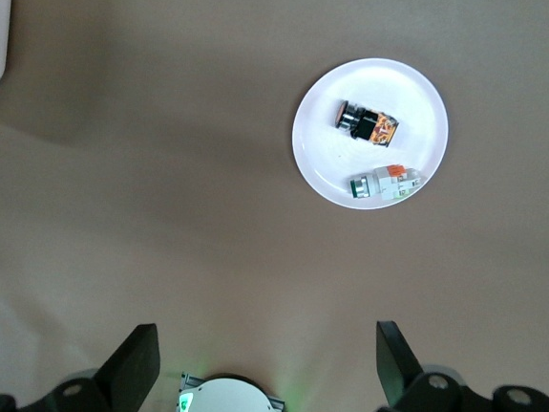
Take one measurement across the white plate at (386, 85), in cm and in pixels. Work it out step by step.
Actual size ≈ 18.5 cm
Edges: (292, 133), (447, 133)
Apparent size = 447 − 292 = 155 px
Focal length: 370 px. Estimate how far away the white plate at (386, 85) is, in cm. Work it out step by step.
Distance = focal length × actual size / apparent size = 370 × 18.5 / 155 = 44.2 cm
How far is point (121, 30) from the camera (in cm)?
43.4
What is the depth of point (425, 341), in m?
0.575
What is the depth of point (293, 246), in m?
0.528
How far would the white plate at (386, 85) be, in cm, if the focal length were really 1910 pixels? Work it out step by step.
Distance = focal length × actual size / apparent size = 1910 × 18.5 / 155 = 228.0 cm
